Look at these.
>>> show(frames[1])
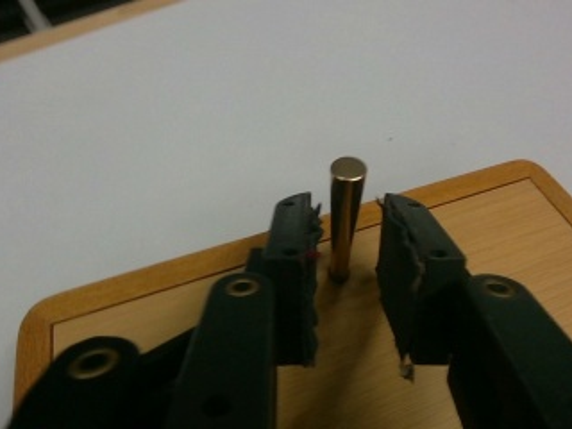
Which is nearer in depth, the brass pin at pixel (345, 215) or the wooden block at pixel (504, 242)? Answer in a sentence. The brass pin sits closer.
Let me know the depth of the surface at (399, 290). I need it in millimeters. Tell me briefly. Depth: 81 mm.
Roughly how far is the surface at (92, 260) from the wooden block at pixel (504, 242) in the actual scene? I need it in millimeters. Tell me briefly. About 138 mm, straight-line.
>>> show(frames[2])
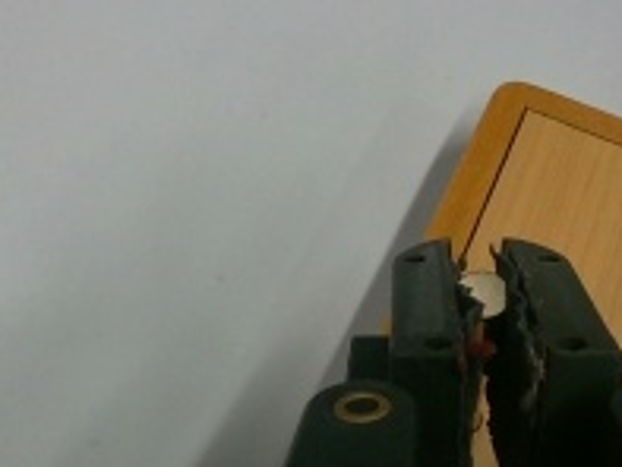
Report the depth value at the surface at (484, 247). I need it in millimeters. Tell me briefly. 138 mm from the camera.
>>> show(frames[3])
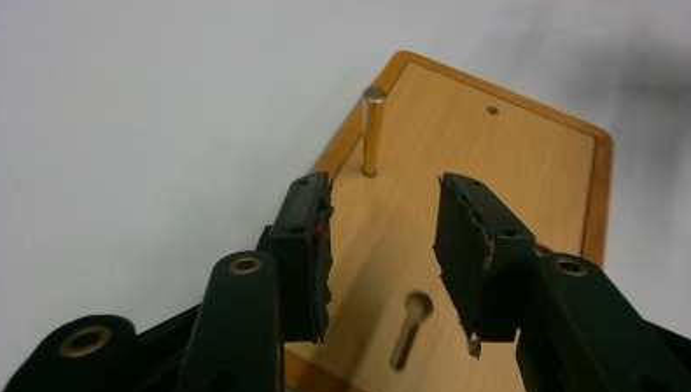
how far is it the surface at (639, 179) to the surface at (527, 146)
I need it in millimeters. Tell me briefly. Around 79 mm, point to point.
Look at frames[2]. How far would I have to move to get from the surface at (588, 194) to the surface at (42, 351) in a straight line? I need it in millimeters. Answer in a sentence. They're about 121 mm apart.
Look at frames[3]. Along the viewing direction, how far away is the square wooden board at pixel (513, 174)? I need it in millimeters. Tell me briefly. 168 mm from the camera.
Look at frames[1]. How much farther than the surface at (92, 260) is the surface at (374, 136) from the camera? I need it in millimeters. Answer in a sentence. The surface at (374, 136) is 32 mm farther back.
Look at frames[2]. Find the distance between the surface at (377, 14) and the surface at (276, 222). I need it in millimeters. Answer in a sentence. That's roughly 80 mm.
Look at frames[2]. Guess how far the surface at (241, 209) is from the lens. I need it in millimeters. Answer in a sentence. It's about 169 mm away.
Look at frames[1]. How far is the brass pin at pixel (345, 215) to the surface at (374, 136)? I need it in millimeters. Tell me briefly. Close to 102 mm.
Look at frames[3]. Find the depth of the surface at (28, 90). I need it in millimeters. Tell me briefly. Maybe 192 mm.
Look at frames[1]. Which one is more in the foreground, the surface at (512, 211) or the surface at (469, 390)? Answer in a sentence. The surface at (469, 390) is closer.
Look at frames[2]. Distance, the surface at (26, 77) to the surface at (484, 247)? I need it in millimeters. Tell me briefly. approx 127 mm
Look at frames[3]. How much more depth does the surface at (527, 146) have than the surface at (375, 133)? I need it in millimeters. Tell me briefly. Roughly 37 mm.
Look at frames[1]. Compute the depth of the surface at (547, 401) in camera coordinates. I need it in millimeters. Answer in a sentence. The camera is 43 mm from the surface at (547, 401).
